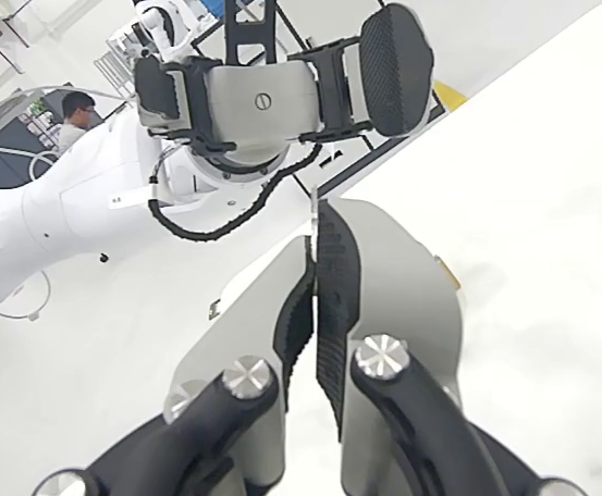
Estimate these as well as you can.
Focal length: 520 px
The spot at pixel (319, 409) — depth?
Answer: 16.8 inches.
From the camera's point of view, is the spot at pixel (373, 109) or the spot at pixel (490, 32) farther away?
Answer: The spot at pixel (490, 32).
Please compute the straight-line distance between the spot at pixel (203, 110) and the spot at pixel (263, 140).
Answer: 1.4 inches.
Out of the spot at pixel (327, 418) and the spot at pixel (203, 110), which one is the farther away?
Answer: The spot at pixel (327, 418).
